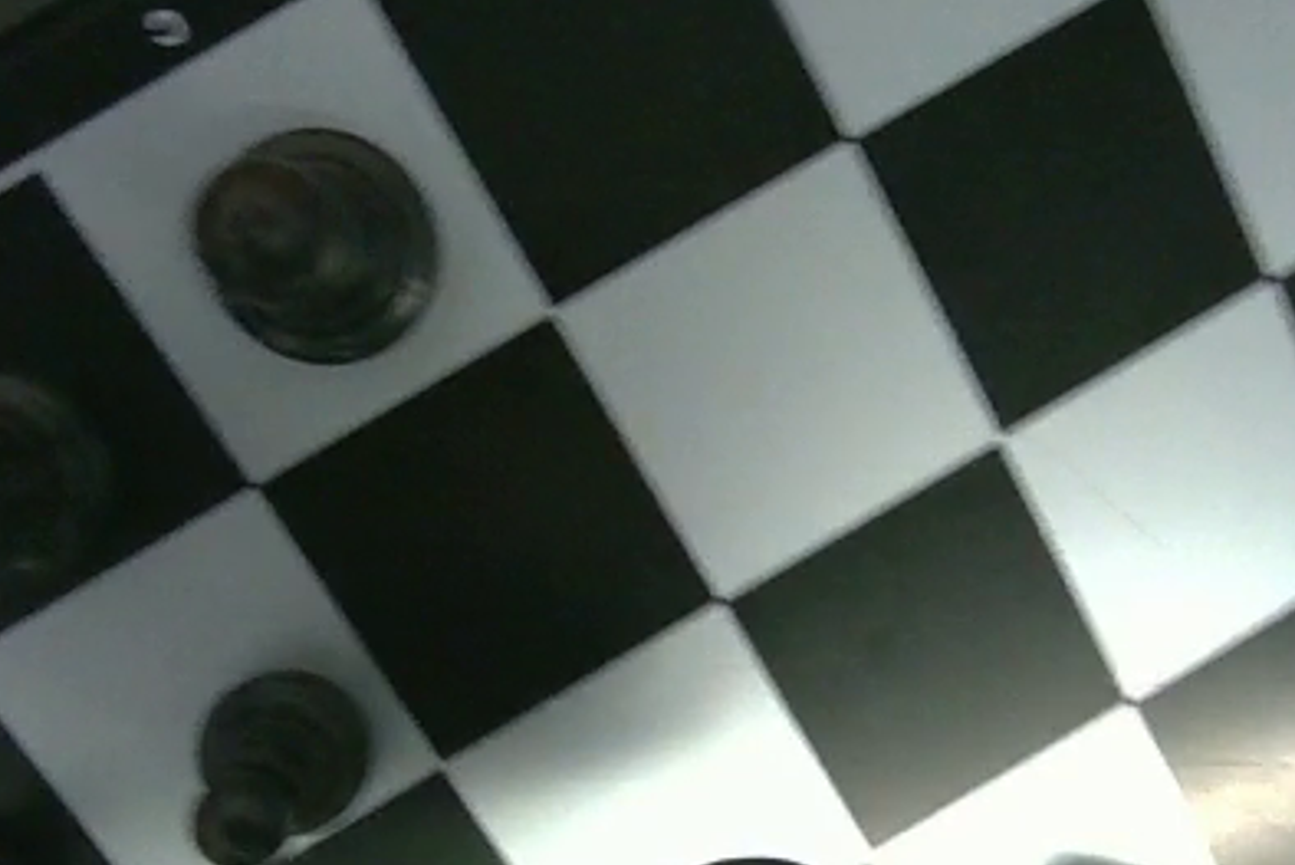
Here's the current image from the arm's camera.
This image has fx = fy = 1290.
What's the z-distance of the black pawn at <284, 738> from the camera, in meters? Estimated at 0.114 m.
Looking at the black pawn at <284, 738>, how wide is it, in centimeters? It's about 1.5 cm across.
